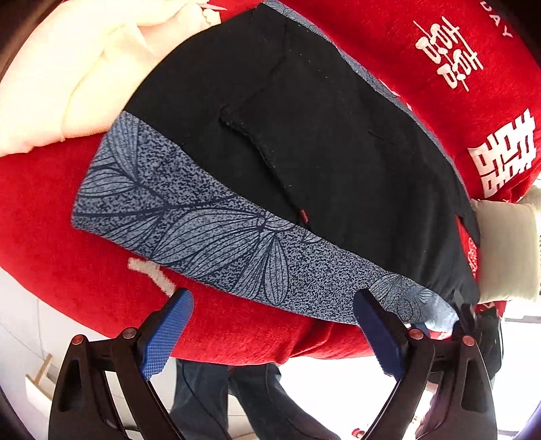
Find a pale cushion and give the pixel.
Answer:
(507, 250)

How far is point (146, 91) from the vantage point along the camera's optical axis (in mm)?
95

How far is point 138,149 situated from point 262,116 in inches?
3.36

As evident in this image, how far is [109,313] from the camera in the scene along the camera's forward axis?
0.11 meters

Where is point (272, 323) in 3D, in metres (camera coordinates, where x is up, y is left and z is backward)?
(-0.072, 0.000, -0.153)

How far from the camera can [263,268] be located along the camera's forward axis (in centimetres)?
13.5

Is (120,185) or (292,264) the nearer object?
(120,185)

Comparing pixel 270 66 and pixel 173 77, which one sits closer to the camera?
pixel 173 77

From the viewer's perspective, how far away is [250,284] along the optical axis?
133 mm

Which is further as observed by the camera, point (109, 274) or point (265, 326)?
point (265, 326)

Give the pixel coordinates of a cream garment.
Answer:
(68, 78)

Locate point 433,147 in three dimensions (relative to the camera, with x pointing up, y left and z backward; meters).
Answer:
(0.170, -0.330, -0.309)

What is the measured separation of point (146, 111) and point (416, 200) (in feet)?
0.91

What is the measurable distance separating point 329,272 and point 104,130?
19.7 cm

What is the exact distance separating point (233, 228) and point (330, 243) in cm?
7.6

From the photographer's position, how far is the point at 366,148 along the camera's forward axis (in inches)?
7.18

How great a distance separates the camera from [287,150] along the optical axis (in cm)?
13.9

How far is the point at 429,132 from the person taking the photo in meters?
0.32

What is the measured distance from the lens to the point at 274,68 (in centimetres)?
14.3

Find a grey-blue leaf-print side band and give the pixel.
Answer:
(216, 234)
